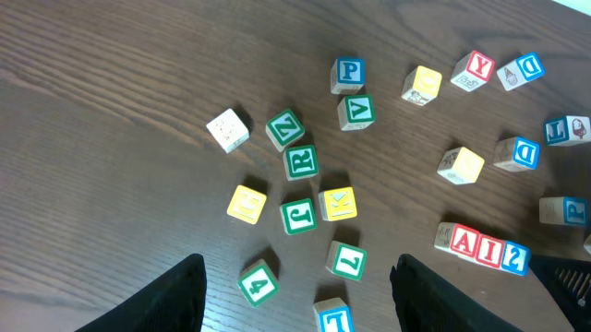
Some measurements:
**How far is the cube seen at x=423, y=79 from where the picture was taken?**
Roughly 32.9 centimetres

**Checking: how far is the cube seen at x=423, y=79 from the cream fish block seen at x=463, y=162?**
Roughly 10.0 centimetres

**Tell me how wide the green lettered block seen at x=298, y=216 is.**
Roughly 3.2 centimetres

